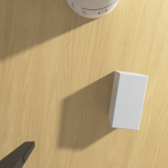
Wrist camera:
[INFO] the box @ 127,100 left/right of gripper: right
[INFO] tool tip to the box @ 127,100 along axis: 6.9 cm
